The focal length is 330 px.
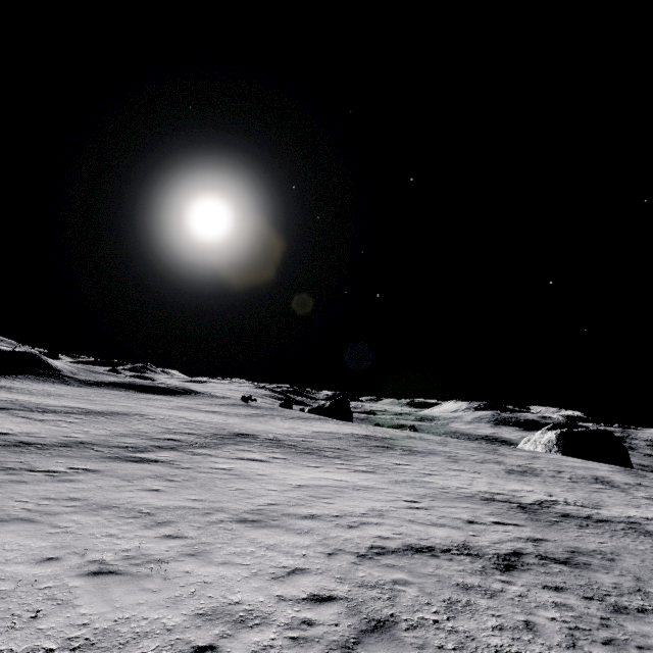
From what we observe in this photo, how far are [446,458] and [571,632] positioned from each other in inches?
1066

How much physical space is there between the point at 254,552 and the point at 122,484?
7131 millimetres

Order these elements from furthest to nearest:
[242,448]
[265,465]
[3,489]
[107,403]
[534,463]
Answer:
[107,403]
[534,463]
[242,448]
[265,465]
[3,489]

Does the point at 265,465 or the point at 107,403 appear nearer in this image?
the point at 265,465

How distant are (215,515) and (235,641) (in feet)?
18.1

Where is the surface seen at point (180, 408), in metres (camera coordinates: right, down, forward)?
(-20.74, 11.63, 46.25)

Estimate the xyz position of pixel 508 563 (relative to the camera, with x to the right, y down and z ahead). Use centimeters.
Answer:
(493, 643, 884)

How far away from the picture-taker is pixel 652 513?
18312 mm

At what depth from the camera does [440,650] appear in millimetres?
5078

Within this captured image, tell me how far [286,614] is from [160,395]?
71.0m

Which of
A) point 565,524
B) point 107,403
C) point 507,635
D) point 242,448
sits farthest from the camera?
point 107,403

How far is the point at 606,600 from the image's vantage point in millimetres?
7488

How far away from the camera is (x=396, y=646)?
504 cm

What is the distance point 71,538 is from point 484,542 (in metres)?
11.3

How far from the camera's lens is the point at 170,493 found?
11.4 m

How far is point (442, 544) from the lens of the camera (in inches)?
380

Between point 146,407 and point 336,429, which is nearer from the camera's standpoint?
point 146,407

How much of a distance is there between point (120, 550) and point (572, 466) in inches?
1774

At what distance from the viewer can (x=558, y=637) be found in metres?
5.82

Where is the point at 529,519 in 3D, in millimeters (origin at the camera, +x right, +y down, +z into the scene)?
(8476, 8092, 13664)

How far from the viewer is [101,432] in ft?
72.4

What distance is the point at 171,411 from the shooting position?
134 ft

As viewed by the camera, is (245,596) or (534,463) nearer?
(245,596)
